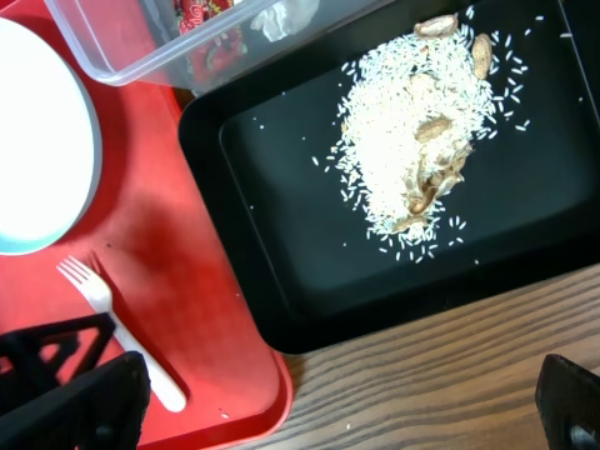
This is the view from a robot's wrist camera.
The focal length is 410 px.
The fingertips would draw level with the black tray near (566,199) after a forward move of 181 millimeters.
The arm's lateral step to align the jaws with the black tray near (566,199) is 148 millimeters right.
The arm's lateral step to align the jaws with the red tray near (144,226) is 162 millimeters left.
Along where the gripper points, the separation between its tips and the red tray near (144,226) is 224 millimeters.
